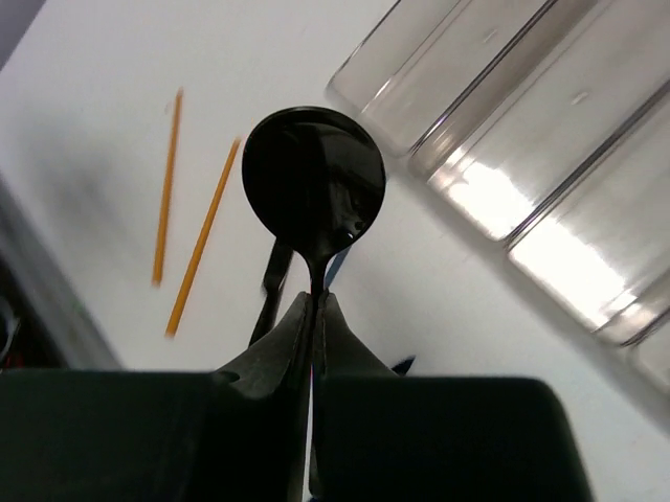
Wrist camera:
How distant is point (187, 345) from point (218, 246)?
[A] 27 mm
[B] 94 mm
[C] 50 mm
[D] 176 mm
[B] 94 mm
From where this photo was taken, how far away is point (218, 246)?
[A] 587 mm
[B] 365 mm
[B] 365 mm
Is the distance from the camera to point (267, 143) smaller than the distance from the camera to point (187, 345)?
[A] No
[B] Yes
[B] Yes
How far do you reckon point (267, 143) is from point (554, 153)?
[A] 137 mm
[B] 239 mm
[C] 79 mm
[B] 239 mm
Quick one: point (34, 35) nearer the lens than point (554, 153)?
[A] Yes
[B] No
[B] No
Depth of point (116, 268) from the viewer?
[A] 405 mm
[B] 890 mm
[A] 405 mm
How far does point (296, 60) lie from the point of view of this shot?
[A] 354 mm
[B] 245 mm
[A] 354 mm
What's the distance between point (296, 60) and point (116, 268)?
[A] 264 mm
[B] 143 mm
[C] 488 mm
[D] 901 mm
[A] 264 mm
